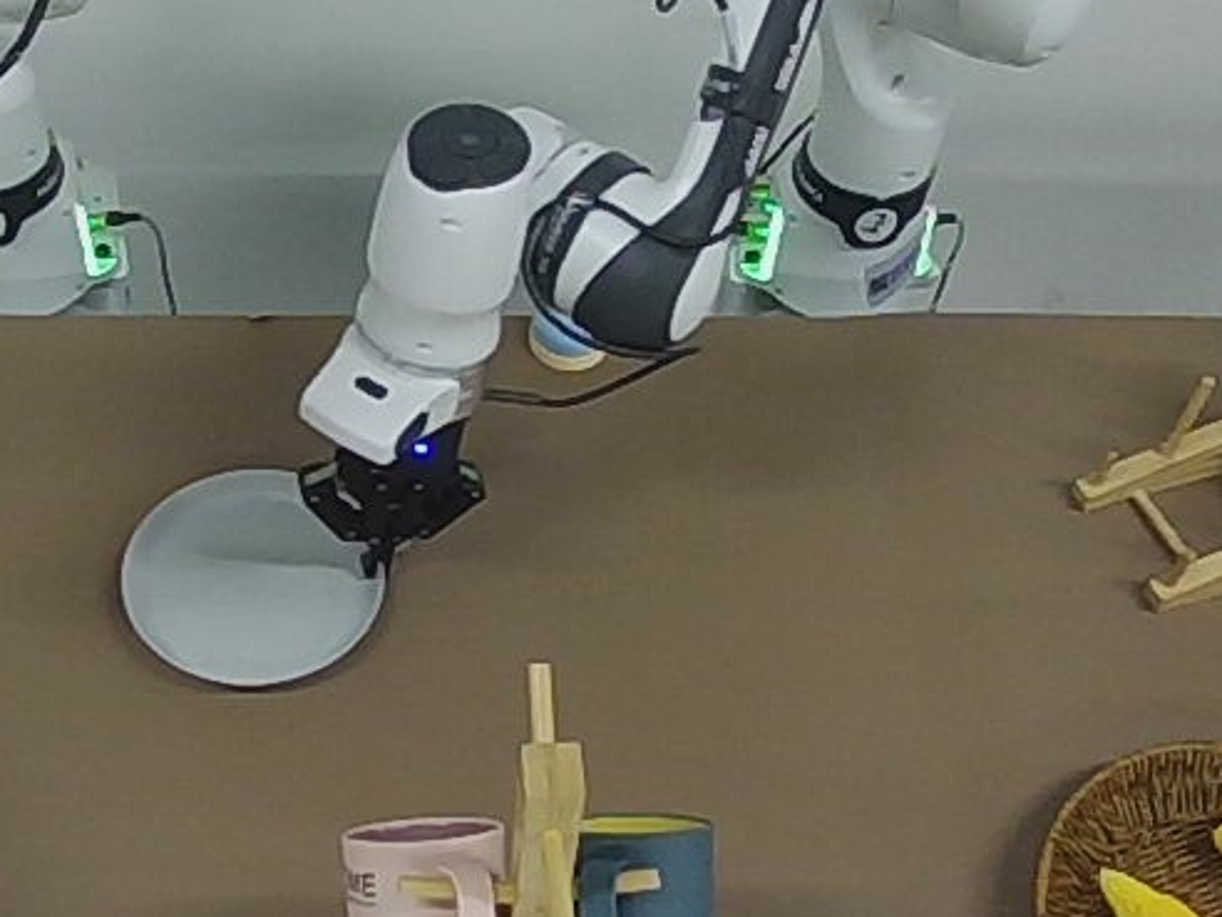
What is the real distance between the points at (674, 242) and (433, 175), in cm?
14.6
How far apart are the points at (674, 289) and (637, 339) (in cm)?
3.8
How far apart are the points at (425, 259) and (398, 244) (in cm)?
1.9
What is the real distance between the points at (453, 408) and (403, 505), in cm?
11.7
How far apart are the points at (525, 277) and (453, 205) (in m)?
0.11
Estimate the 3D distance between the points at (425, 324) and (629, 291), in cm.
11.9
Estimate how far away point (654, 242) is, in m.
0.87
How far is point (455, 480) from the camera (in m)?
1.04
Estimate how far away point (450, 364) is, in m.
0.90
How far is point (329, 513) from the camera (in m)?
1.03
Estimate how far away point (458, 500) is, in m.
1.05
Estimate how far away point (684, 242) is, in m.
0.87
